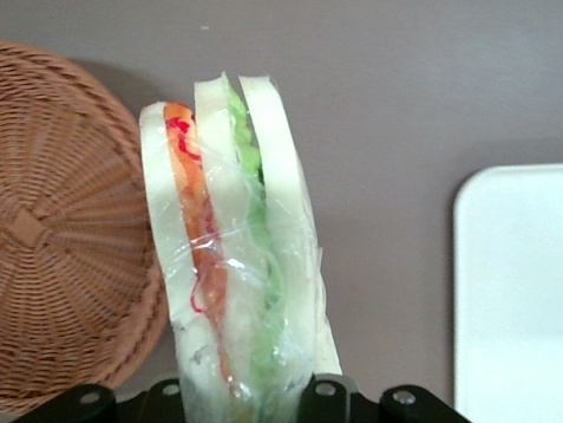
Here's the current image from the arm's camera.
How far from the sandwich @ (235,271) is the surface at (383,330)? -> 280 mm
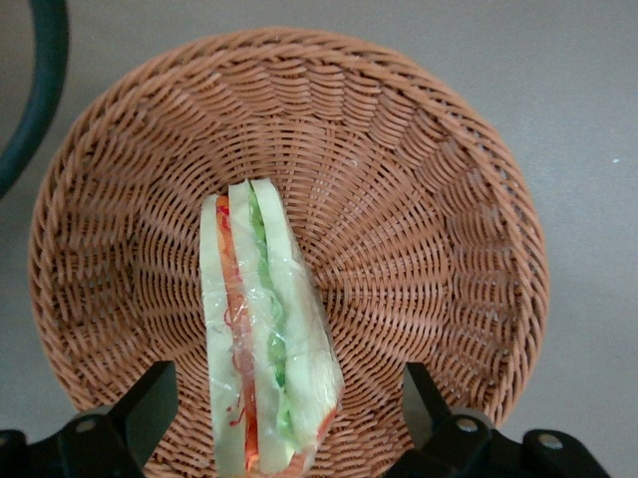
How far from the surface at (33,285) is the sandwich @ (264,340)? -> 152 mm
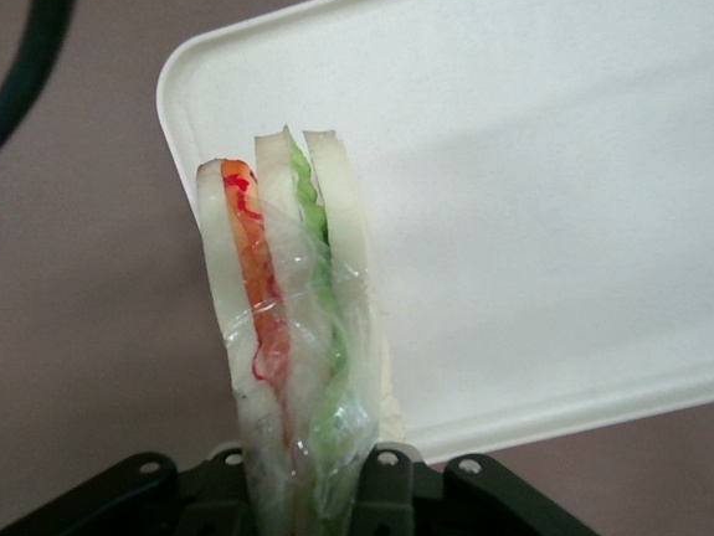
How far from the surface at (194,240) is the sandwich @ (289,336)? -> 163 mm
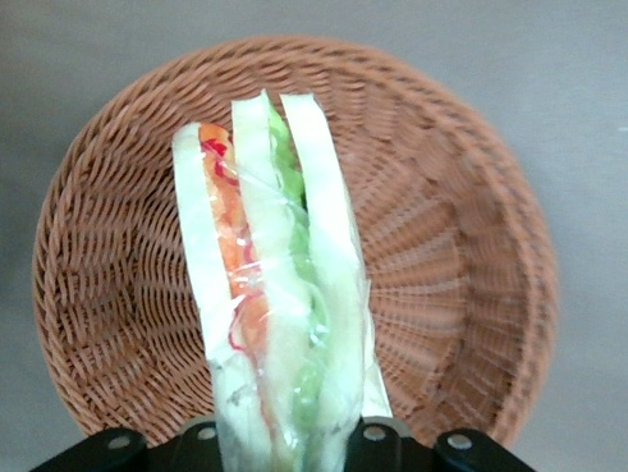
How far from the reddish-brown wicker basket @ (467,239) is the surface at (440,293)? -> 38 mm
